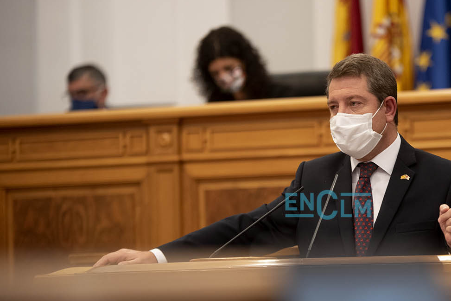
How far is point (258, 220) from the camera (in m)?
3.291
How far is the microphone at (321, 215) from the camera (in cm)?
355.7
